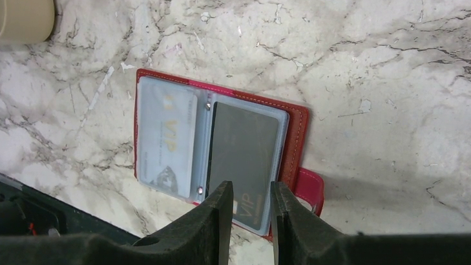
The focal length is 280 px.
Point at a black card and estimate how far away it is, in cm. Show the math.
Location: (245, 132)
Edge pixels: (235, 219), (247, 109)
Size in pixels = sqrt((247 - 235)^2 + (219 - 109)^2) = 111 px
True size ≈ 8.4 cm
Depth = focal length * true size / size in pixels = 280 * 8.4 / 111 = 21.2 cm
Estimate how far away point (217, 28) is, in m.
0.200
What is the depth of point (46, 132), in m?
0.344
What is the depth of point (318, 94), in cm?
17.6
